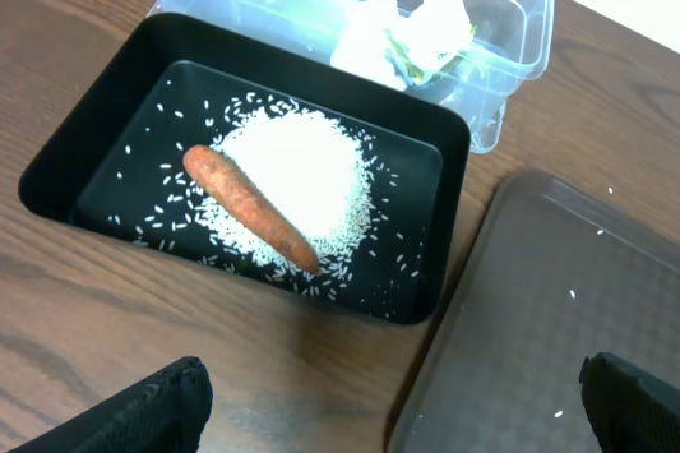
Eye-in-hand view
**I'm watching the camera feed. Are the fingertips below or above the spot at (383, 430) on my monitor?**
above

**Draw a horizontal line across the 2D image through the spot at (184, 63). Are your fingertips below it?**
yes

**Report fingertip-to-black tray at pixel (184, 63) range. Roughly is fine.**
37 cm

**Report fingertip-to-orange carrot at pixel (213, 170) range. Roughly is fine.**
25 cm

